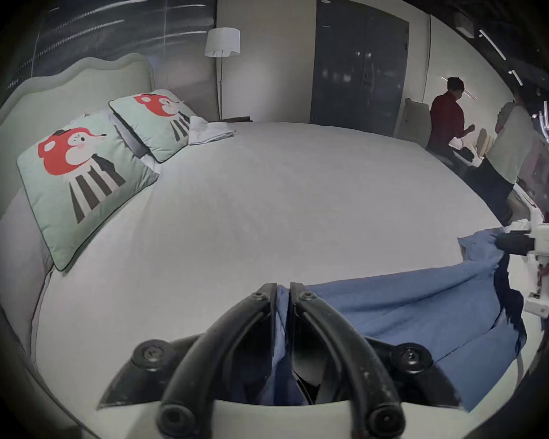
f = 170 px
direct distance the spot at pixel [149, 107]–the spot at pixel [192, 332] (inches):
31.9
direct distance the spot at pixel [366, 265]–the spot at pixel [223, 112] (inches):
104.5
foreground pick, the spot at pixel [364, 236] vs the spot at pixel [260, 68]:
spot at pixel [364, 236]
